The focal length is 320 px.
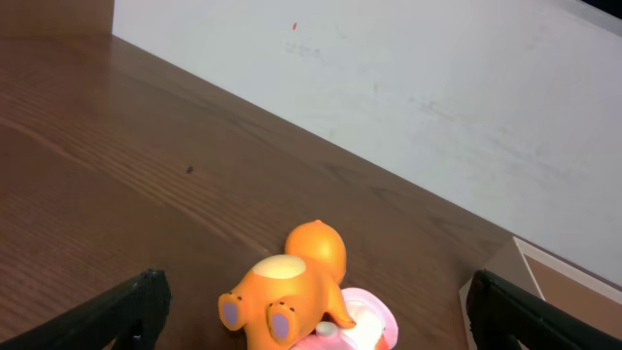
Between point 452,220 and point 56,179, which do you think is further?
point 452,220

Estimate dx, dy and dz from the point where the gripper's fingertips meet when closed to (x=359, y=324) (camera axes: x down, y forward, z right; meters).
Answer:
(0.079, 0.143, 0.035)

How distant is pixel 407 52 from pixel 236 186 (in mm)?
358

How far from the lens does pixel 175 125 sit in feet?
1.52

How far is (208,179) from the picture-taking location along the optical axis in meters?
0.39

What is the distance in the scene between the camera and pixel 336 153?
1.991 feet

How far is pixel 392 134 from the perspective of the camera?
0.59 meters

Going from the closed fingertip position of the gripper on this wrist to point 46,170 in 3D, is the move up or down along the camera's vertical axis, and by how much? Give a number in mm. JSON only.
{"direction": "up", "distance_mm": 39}

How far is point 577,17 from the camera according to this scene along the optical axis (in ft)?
1.49

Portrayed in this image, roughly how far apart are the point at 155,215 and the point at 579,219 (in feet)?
2.32

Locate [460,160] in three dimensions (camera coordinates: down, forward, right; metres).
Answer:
(-0.028, 0.586, 0.273)

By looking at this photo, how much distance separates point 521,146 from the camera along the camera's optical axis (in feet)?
1.80

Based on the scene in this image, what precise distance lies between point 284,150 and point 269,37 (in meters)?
0.21

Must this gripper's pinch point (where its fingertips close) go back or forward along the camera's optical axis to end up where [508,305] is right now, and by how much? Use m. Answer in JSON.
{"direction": "back", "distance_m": 0.023}

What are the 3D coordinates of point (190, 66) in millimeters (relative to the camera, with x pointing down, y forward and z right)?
(-221, 636, -251)

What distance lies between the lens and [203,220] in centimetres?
33.6

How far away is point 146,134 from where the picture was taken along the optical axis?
419mm

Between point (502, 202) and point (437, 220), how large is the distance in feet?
0.53

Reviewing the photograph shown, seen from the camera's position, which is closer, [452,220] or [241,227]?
[241,227]

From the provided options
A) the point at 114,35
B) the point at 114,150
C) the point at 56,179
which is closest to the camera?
the point at 56,179

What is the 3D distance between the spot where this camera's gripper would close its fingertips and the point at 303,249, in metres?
0.19

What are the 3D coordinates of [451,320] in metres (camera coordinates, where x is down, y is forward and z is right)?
(0.165, 0.358, 0.157)

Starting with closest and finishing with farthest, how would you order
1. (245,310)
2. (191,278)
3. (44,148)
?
(245,310) < (191,278) < (44,148)

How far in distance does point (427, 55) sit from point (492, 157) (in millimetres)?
219

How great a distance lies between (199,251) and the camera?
301 millimetres

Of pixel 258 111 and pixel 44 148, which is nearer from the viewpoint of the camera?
pixel 44 148

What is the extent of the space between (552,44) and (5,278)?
0.69 m
